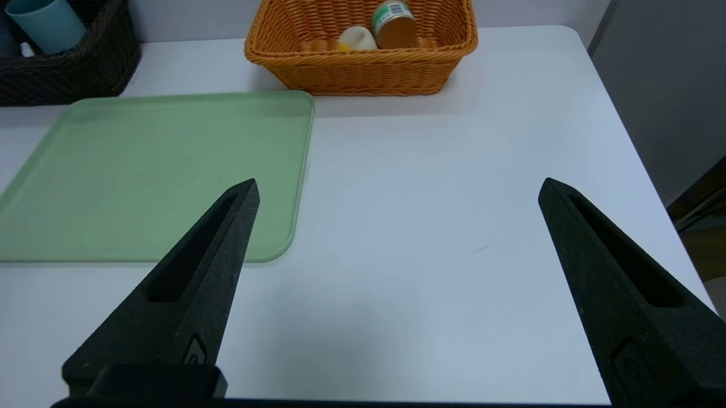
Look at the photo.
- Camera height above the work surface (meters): 0.347
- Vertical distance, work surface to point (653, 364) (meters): 0.272
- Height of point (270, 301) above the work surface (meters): 0.000
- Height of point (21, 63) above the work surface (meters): 0.089
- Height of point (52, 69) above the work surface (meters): 0.078
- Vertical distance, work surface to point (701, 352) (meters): 0.278
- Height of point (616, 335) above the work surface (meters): 0.264
